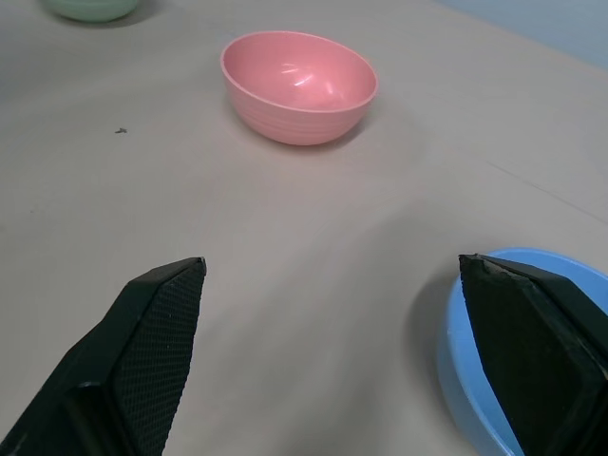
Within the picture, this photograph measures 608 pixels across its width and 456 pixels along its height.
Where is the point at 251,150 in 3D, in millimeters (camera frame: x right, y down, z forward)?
(-41, -66, 319)

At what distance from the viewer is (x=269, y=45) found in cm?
34.4

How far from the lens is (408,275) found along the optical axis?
26.3 centimetres

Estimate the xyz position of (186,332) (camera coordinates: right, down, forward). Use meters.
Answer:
(-0.026, 0.025, 0.088)

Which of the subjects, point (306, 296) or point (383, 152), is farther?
point (383, 152)

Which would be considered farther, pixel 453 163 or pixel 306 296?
pixel 453 163

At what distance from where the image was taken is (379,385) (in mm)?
210

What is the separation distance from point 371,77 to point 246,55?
0.113 meters

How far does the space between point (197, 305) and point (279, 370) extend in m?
0.123

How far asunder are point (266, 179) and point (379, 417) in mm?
187

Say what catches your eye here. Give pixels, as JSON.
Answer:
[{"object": "blue bowl", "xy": [461, 381]}]

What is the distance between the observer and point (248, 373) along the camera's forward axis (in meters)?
0.198

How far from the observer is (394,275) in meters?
0.261

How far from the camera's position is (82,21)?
40.8 centimetres

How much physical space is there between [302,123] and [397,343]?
0.172 m

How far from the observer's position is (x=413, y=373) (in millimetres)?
218

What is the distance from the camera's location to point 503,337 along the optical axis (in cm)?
7.8

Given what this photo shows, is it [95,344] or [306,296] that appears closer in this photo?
[95,344]
